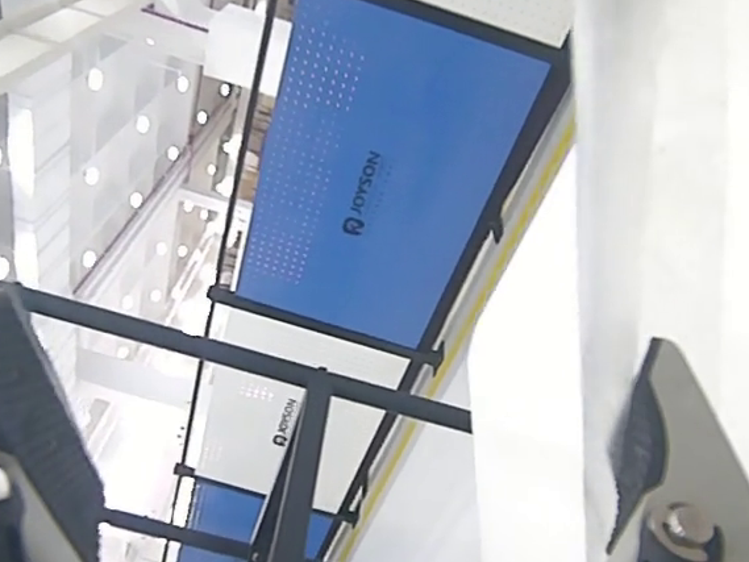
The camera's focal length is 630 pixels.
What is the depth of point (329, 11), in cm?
220.5
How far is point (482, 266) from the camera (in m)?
2.723
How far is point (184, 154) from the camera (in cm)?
585.3
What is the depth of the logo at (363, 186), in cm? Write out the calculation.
Actual size ≈ 37.7 cm
Endpoints: (351, 234), (373, 150)
Size in the image = sqrt((373 - 351)^2 + (234 - 150)^2) = 87 px
Depth = focal length * actual size / size in the image = 630 * 37.7 / 87 = 273.0 cm
